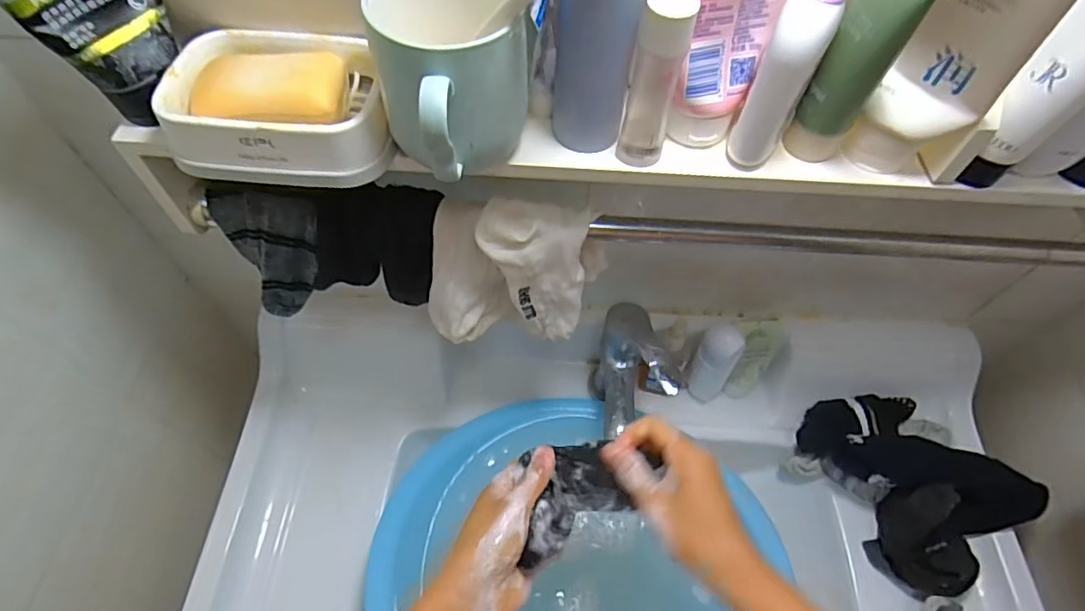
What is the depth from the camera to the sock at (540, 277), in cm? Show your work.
Opposite edges: (545, 202), (545, 339)
Actual span across the view: about 10.6 cm
Span in pixels = 339 - 202 = 137 px
Focal length: about 560 px
Depth = focal length * actual span / span in pixels = 560 * 10.6 / 137 = 43.3 cm
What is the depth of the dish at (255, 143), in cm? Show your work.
Opposite edges: (152, 101), (387, 117)
Actual span across the view: about 13.9 cm
Span in pixels = sqrt((387 - 152)^2 + (117 - 101)^2) = 236 px
Depth = focal length * actual span / span in pixels = 560 * 13.9 / 236 = 33.0 cm
